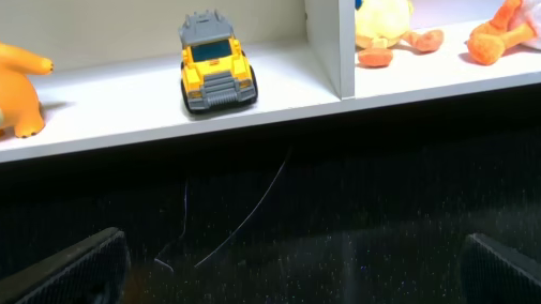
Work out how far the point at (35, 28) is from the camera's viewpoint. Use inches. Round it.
Looks like 17 in.

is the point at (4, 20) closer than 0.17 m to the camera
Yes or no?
no

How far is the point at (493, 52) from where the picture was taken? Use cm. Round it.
Looks like 30 cm.

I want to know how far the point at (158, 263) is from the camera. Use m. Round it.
0.30 m, roughly.

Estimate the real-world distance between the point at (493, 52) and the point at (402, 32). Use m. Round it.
Estimated: 0.09 m.

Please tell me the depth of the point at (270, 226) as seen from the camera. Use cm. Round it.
Approximately 32 cm.

